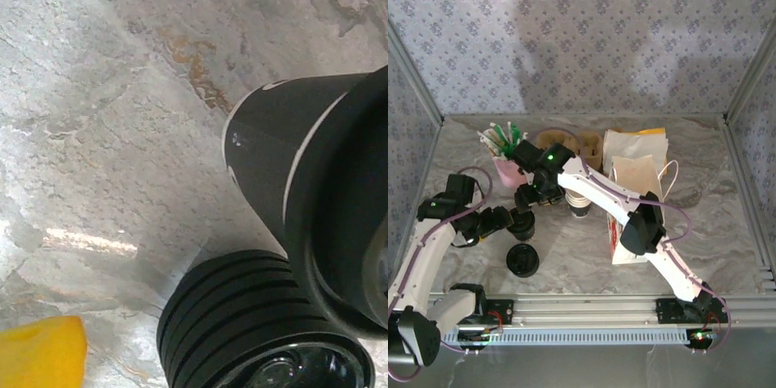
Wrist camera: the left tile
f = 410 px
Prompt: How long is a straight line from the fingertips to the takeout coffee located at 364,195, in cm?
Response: Approximately 4.5 cm

